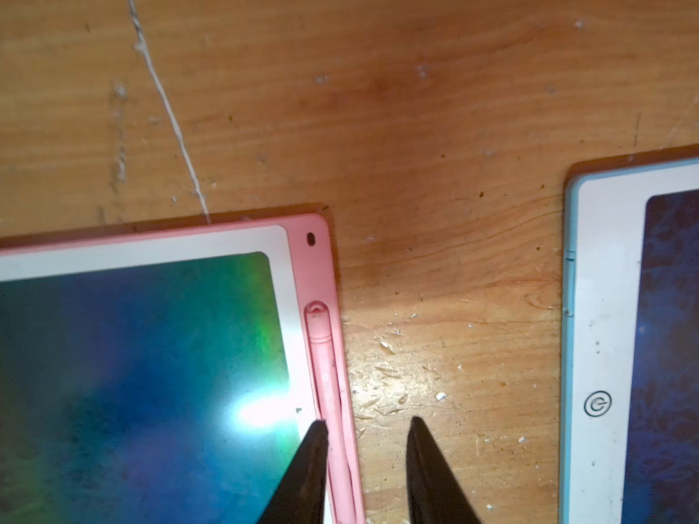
| forward end effector travel left to the writing tablet at pixel (x=315, y=261) | 48 millimeters |
| offset from gripper axis to the writing tablet at pixel (x=315, y=261) | 23 millimeters left and 34 millimeters up |
| L/R of the pink stylus at pixel (x=330, y=369) w.r.t. gripper | left |
| approach-axis distance from the gripper tips to the pink stylus at pixel (x=330, y=369) | 38 millimeters |
